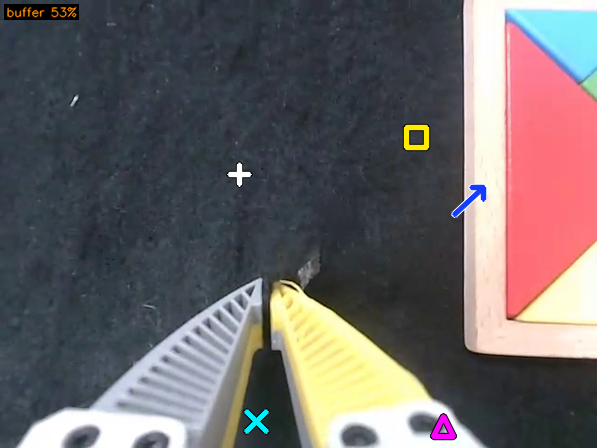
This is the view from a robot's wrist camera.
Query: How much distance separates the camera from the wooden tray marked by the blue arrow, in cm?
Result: 13
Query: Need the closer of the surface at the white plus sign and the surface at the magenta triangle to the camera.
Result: surface at the magenta triangle
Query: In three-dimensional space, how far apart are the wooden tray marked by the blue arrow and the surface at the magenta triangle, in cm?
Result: 8
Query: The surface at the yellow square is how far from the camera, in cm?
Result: 14
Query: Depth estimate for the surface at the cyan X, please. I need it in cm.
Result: 13
